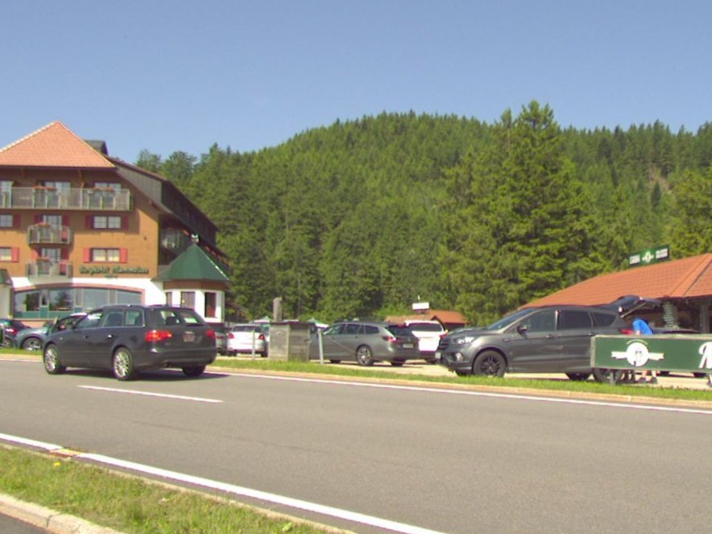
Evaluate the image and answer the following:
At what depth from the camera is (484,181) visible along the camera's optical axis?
6947cm

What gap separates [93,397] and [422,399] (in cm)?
513

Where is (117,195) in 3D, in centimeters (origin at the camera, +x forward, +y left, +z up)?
(7462, 2146, 631)

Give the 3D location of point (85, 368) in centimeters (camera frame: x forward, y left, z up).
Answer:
(1647, 539, -199)

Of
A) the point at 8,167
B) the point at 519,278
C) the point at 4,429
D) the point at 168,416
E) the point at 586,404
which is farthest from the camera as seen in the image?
the point at 8,167

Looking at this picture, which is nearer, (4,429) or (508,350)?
(4,429)

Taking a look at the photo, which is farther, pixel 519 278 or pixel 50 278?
pixel 50 278

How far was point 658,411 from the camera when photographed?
10.2 m

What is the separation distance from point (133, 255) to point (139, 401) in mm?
63061

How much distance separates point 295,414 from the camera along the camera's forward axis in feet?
33.5

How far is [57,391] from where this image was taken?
13.7m

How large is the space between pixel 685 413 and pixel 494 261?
5379 cm

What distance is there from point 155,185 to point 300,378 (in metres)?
61.9

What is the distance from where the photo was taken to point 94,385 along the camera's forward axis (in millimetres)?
14999

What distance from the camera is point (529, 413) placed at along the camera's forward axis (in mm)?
10010

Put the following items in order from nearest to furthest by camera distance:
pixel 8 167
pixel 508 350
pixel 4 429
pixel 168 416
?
pixel 4 429 → pixel 168 416 → pixel 508 350 → pixel 8 167

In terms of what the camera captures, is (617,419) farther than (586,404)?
No

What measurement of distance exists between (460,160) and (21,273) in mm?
40634

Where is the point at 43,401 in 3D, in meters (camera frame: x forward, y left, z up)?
(12.32, 4.64, -1.96)

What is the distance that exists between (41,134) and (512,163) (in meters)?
41.9

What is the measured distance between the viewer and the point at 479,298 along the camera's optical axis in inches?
2473

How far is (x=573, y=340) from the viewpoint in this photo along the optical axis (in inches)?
651

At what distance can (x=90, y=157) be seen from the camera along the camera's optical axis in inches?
2851
